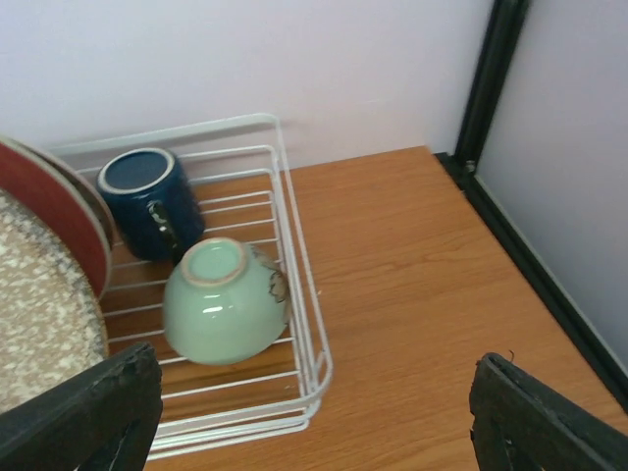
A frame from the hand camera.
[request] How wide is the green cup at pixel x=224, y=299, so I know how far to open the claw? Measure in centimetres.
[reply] 10.2 centimetres
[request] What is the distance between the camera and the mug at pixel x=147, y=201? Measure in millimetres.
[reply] 348 millimetres
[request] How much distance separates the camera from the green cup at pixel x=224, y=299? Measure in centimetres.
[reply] 29.6 centimetres
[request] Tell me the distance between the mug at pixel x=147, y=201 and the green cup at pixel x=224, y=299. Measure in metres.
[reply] 0.126 metres
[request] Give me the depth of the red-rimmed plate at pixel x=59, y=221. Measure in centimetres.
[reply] 27.7 centimetres
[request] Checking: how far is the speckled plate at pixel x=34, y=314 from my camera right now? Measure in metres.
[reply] 0.234 metres
